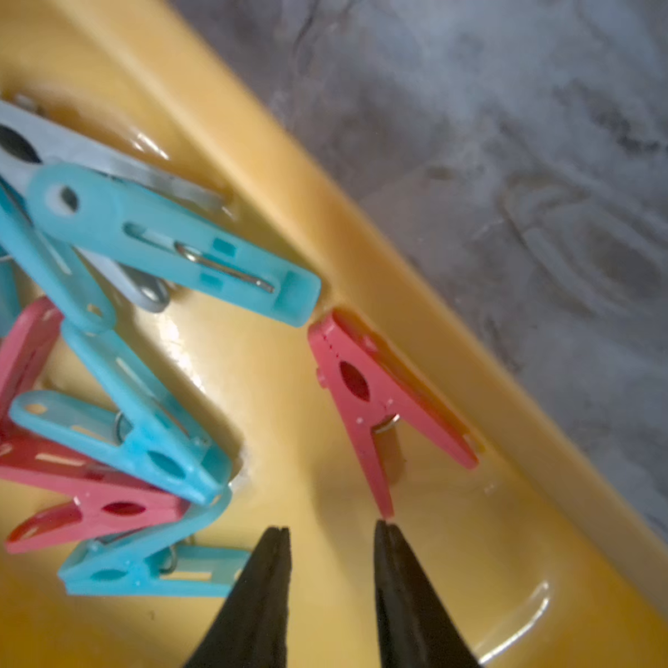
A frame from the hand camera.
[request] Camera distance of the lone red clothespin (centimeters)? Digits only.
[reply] 9.9
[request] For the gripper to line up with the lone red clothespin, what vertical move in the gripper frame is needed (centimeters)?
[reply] up: 3.2
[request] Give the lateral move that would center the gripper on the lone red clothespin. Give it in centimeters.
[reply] right: 0.7
